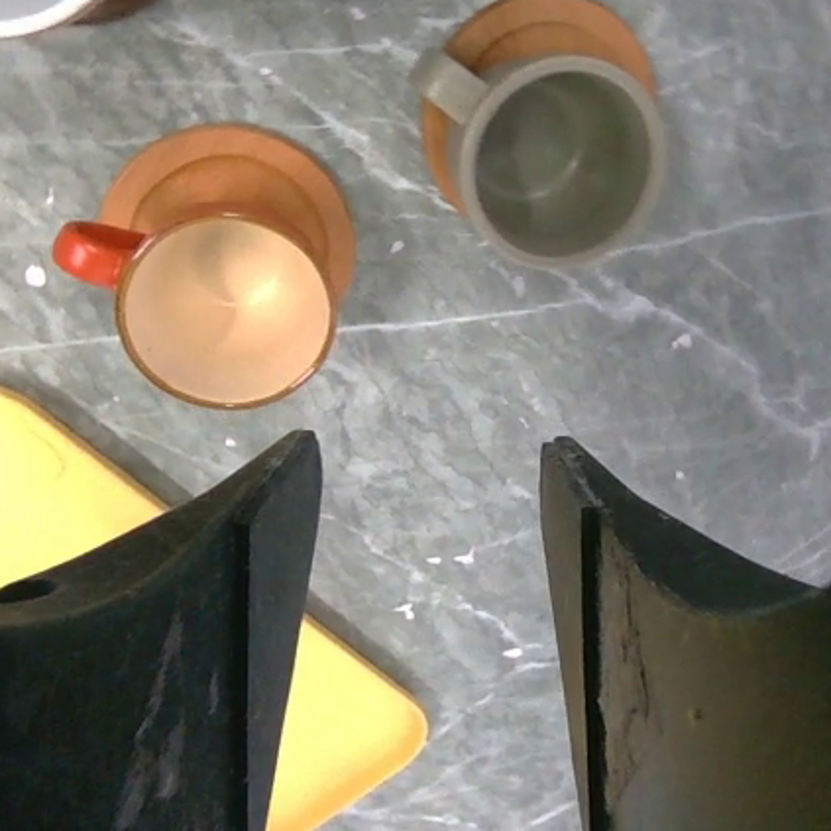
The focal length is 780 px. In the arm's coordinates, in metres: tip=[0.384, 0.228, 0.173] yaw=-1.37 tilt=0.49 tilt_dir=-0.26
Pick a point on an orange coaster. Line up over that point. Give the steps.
Orange coaster: pixel (531, 24)
Spot straight below the gripper: (354, 217)
Offset right in the image ≈ 0.065 m
Offset up in the image ≈ 0.066 m
Image right, in the arm's axes = (cos(yaw), sin(yaw)) = (cos(-1.37), sin(-1.37)) = (0.199, -0.980)
Image up, in the arm's axes = (-sin(yaw), cos(yaw)) = (0.980, 0.199)
Move = offset right × image right + offset up × image up = 0.065 × (0.199, -0.980) + 0.066 × (0.980, 0.199) = (0.078, -0.051) m
New position = tip + move = (0.384, 0.228) + (0.078, -0.051) = (0.462, 0.177) m
Length of the move = √(0.078² + (-0.051)²) = 0.093 m
Lined up before moving (within 0.02 m)? 0.093 ≥ 0.02, so no
